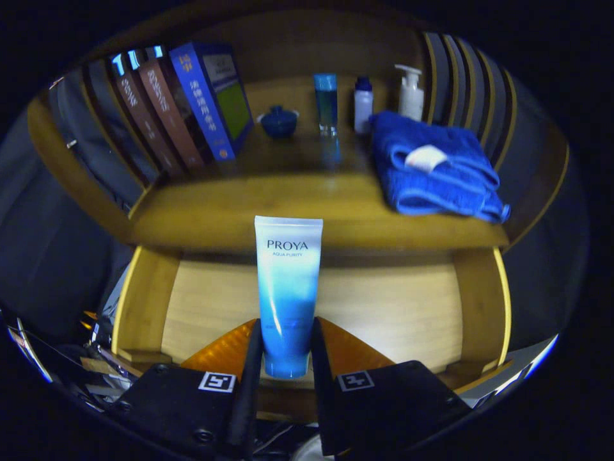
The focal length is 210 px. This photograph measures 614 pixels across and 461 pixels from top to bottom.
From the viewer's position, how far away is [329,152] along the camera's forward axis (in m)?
0.302

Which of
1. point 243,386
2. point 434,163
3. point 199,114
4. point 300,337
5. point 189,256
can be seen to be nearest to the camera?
point 243,386

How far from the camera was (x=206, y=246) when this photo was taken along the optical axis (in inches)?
8.25

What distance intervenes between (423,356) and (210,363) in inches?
11.41

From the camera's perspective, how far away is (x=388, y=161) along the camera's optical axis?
19.7cm

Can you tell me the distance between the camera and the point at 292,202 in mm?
239

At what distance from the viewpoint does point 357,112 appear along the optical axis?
0.944 feet

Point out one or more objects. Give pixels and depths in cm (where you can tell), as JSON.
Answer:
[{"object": "blue-and-white tube", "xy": [287, 287], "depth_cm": 12.5}, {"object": "tall blue tube", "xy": [326, 102], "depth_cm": 27.2}, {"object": "blue cap", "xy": [362, 84]}, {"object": "countertop", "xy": [258, 205], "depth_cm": 24.1}, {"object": "open drawer", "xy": [385, 308], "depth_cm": 25.6}, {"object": "small blue lidded bowl", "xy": [279, 122], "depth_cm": 30.1}]

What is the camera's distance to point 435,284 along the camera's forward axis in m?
0.273

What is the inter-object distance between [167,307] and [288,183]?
0.971 feet

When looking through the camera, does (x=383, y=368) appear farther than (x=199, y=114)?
No

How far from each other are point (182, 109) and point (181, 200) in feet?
0.547

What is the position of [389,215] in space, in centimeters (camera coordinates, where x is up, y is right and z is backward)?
(1.9, 8.9, -21.6)

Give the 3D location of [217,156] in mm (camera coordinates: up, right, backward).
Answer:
(143, -146, -307)

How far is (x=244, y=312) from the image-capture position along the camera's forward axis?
260 millimetres

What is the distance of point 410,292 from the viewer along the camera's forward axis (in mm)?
268

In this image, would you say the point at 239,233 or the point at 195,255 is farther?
the point at 195,255

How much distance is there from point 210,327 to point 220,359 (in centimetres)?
21.2
